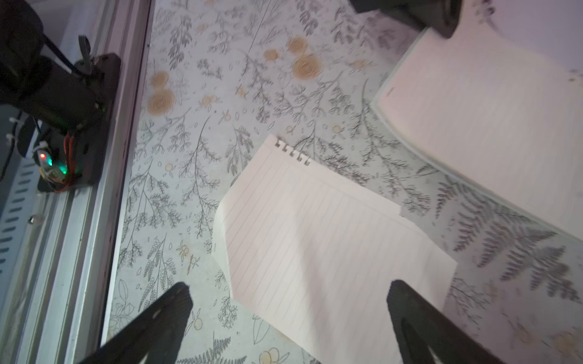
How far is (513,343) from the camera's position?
157 millimetres

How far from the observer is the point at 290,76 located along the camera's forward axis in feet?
0.884

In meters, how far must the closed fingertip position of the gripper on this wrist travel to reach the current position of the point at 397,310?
0.048

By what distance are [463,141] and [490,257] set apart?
0.098 meters

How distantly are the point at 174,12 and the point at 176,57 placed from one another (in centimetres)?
9.9

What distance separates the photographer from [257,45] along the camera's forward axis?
11.62 inches

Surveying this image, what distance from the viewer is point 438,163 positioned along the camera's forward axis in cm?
18.4

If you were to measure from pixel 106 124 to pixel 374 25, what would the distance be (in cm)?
38.5

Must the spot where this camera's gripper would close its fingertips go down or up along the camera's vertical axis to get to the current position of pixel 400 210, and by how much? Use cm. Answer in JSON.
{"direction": "up", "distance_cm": 2.1}

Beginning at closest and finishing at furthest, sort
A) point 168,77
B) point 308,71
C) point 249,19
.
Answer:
point 308,71
point 168,77
point 249,19

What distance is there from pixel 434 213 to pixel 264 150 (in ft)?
0.599

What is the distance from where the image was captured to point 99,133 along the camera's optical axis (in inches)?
10.23

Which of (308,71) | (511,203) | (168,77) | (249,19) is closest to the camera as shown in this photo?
(511,203)

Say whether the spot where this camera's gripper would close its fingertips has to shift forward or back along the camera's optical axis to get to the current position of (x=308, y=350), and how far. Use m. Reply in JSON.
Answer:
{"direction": "forward", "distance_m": 0.075}

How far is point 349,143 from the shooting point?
0.747ft

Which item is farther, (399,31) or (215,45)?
(215,45)

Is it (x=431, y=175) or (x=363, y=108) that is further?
(x=363, y=108)

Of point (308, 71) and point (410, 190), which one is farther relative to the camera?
point (308, 71)

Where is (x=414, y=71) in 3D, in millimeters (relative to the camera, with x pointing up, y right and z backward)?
(90, 114, -184)

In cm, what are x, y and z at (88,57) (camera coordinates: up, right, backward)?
(16.0, -28.3, -28.8)

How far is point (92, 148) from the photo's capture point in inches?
9.93

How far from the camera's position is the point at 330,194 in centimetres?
21.1

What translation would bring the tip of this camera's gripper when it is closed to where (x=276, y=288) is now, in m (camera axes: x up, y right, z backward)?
(-0.044, -0.011, -0.094)

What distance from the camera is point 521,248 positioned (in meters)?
0.176

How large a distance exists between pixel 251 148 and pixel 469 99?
0.225m

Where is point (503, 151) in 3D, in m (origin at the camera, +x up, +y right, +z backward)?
(0.023, 0.203, -0.192)

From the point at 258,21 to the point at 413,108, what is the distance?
0.262 m
